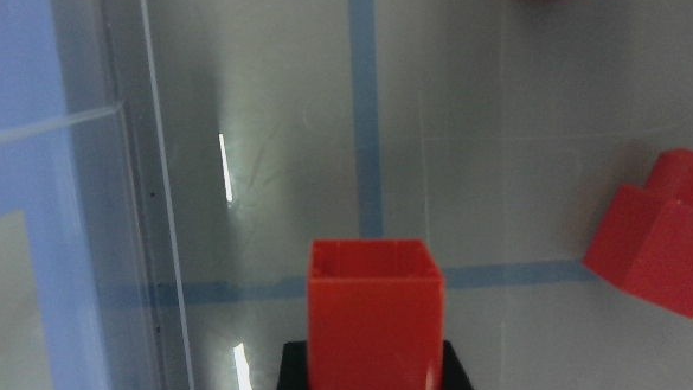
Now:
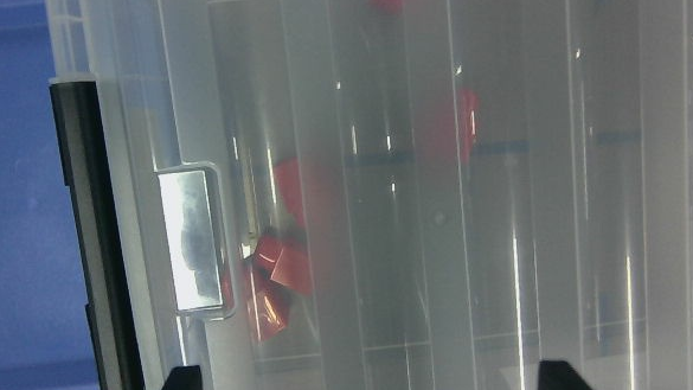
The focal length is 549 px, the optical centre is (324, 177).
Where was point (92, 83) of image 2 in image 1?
out of view
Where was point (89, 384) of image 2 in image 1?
out of view
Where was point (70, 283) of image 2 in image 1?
out of view
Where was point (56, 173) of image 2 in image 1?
out of view
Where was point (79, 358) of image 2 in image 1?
out of view
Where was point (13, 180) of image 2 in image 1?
out of view
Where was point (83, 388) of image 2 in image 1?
out of view
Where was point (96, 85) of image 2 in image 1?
out of view
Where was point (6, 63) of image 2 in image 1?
out of view
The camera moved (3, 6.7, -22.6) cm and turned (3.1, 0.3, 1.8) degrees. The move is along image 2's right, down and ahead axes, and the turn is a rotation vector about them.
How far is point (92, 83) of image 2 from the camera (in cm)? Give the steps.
In image 1: out of view, so can't triangulate
Depth by eye ~ 27.6 cm
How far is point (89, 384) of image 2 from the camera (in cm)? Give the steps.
In image 1: out of view, so can't triangulate
Depth by eye ~ 45.7 cm
